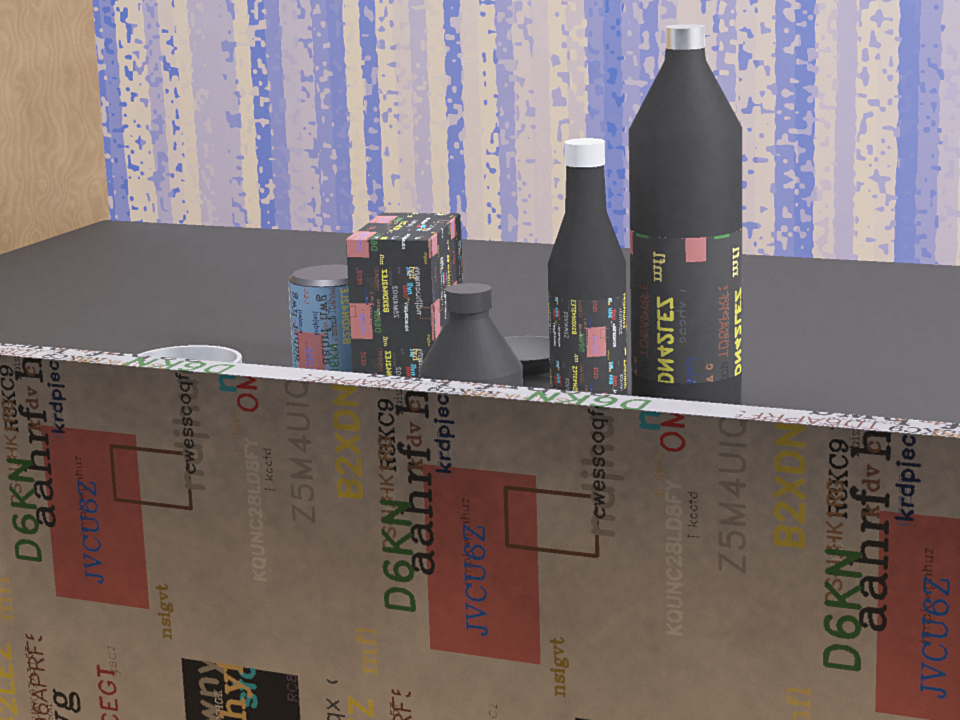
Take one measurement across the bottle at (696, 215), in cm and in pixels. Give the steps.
Physical size ≈ 8.5 cm
Edges: (630, 215), (741, 215)
Size in the image = 741 - 630 = 111 px
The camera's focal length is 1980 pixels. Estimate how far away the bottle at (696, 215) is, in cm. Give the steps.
Distance = focal length · physical size / size in the image = 1980 · 8.5 / 111 = 151.6 cm
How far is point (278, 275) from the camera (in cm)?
216.0
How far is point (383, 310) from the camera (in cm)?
150.0
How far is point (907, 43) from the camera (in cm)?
365.8
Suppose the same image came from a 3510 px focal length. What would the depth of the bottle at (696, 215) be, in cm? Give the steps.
Distance = focal length · physical size / size in the image = 3510 · 8.5 / 111 = 268.8 cm
